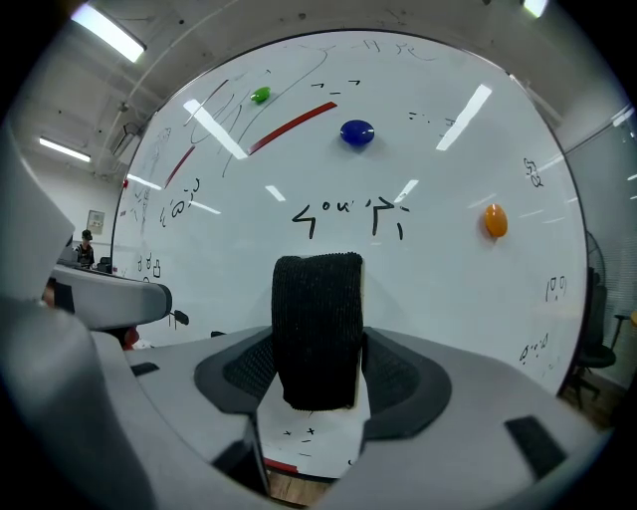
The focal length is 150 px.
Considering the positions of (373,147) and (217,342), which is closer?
(217,342)

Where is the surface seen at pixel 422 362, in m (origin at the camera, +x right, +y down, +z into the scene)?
(0.044, 0.047, 0.049)

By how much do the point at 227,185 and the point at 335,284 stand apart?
145mm

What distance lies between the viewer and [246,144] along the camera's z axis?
0.440 ft

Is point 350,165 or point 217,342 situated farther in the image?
point 350,165

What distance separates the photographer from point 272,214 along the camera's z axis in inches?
4.80

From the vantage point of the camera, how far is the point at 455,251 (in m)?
0.095

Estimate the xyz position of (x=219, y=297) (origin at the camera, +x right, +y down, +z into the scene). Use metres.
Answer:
(-0.098, 0.042, 0.126)

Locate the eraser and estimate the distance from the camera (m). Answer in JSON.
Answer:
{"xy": [316, 330], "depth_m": 0.087}

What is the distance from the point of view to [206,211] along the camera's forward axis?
136mm

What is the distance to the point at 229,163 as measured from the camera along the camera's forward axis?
0.136 meters

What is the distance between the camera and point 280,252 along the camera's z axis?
0.388 feet

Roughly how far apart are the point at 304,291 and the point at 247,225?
0.081 metres

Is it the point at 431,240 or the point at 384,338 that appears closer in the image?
the point at 384,338

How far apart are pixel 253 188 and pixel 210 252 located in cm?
7.6

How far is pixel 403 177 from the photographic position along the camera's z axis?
0.347ft

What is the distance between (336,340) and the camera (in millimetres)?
84

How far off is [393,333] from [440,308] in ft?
0.155
